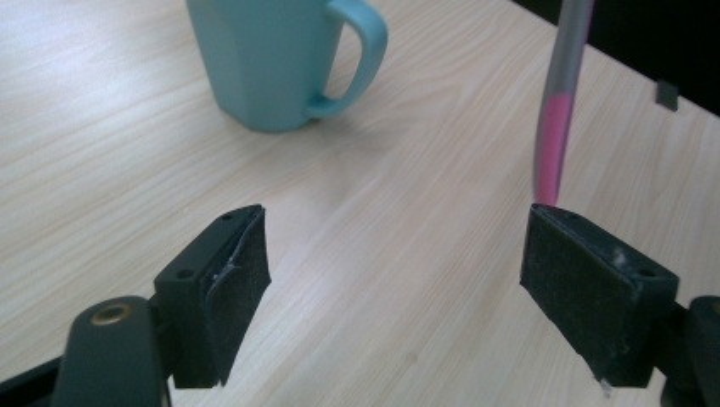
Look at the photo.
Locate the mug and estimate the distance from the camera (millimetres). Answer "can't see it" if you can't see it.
[272, 60], 183 millimeters
